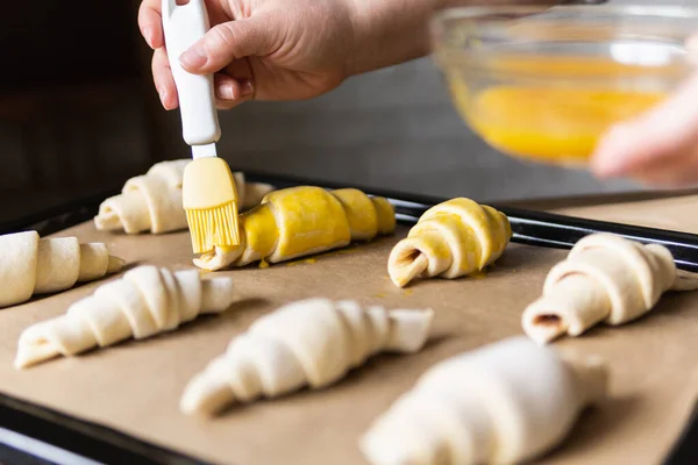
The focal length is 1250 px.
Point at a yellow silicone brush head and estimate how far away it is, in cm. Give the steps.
Location: (211, 204)
Endpoints: (206, 157), (213, 249)
Size in the image = √((213 - 206)² + (249 - 157)²) = 92 px
Real size ≈ 5.1 cm
Depth = focal length × real size / size in the image = 1250 × 5.1 / 92 = 69.3 cm
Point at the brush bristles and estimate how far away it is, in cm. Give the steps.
Location: (213, 227)
Endpoints: (191, 234), (236, 220)
Size in the image = √((236 - 191)² + (234 - 220)²) = 47 px
Real size ≈ 2.6 cm
Depth = focal length × real size / size in the image = 1250 × 2.6 / 47 = 69.1 cm
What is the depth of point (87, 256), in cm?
69.4
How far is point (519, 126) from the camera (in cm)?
52.9
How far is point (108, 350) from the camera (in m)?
0.617
